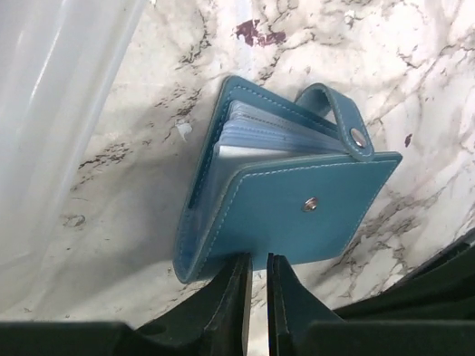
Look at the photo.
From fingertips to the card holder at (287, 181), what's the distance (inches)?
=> Approx. 1.4in
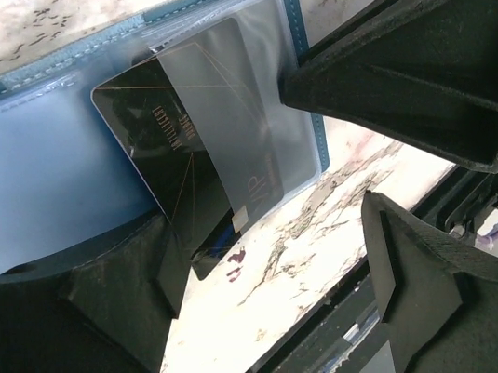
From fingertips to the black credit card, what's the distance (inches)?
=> Approx. 2.0in
